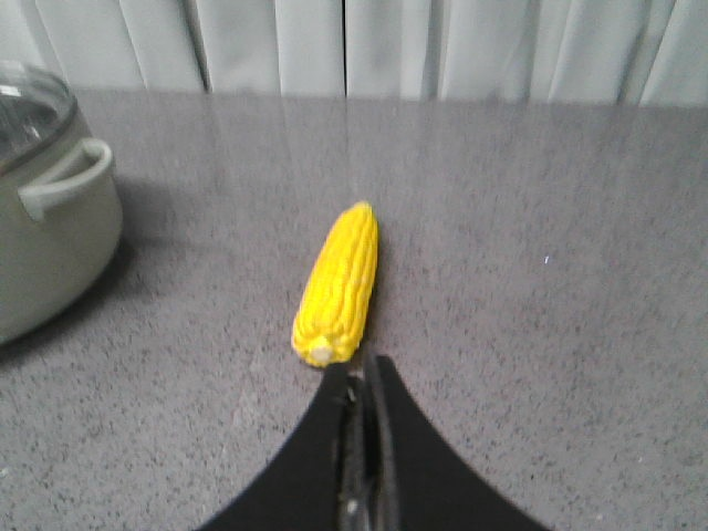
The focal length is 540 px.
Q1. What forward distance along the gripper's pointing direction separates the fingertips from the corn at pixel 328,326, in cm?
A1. 21.8

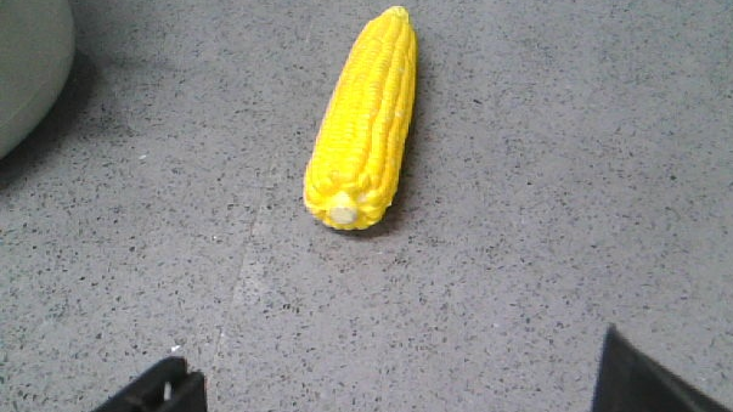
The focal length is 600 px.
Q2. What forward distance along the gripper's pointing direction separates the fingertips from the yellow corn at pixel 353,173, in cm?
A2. 18.8

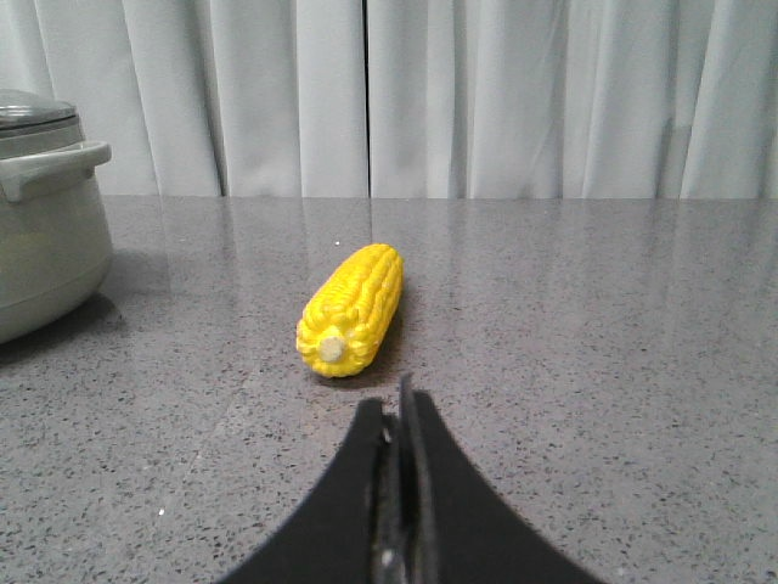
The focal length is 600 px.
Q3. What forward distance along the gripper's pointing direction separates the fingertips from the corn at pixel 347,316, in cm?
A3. 19.6

